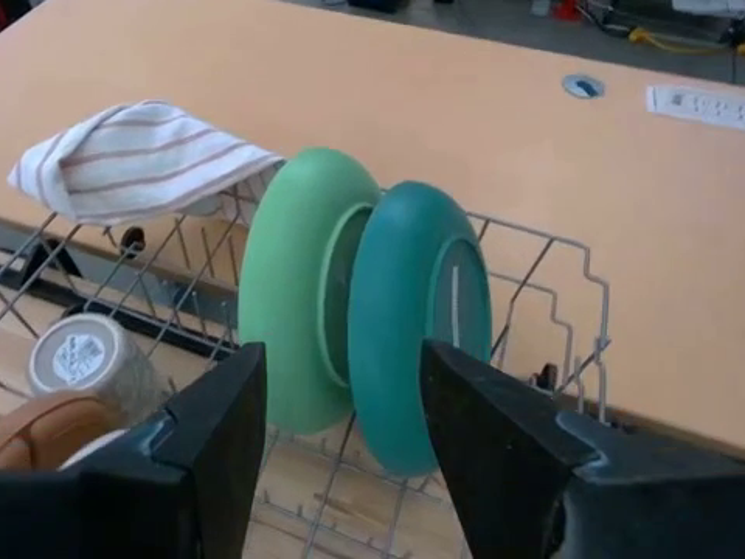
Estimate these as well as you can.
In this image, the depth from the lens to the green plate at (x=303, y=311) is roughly 36.2 centimetres.
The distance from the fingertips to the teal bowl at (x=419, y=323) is 25.3 centimetres.
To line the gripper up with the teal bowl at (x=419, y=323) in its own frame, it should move 6.7 centimetres right and 9.7 centimetres down.
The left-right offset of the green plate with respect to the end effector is 1.4 centimetres left.
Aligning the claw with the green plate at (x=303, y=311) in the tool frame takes 1.4 centimetres left and 9.3 centimetres down.
